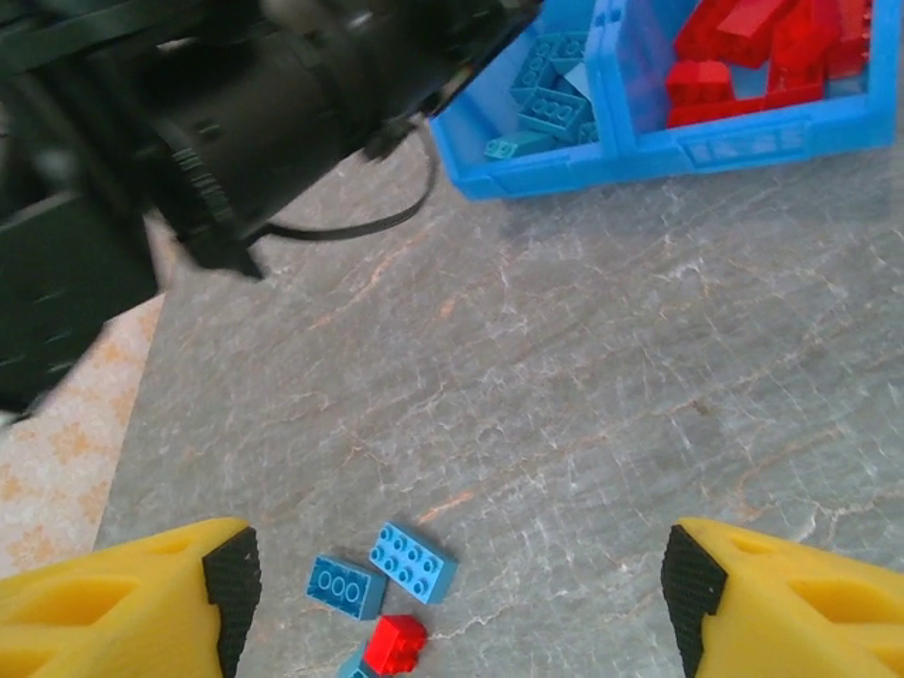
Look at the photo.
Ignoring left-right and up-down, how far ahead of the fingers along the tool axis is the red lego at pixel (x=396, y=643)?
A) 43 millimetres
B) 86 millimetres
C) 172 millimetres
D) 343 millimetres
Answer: C
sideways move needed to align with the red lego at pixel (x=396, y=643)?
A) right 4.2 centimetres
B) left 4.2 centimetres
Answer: B
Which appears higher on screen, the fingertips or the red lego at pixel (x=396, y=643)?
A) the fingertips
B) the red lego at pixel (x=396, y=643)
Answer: A
